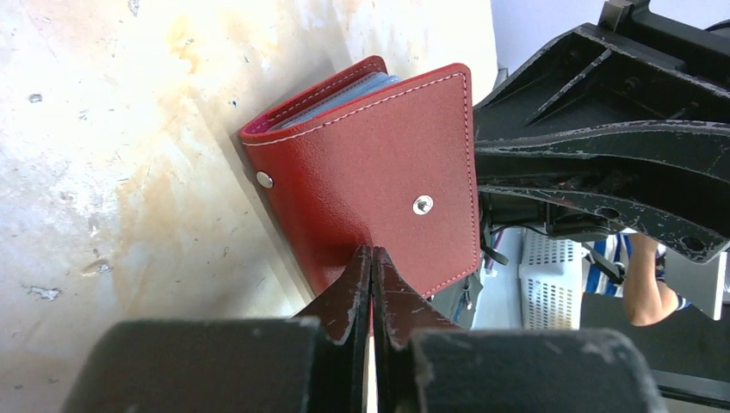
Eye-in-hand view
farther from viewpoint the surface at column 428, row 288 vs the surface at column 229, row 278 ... The surface at column 428, row 288.
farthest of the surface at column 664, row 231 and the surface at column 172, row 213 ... The surface at column 664, row 231.
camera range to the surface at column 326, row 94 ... 14.4 cm.
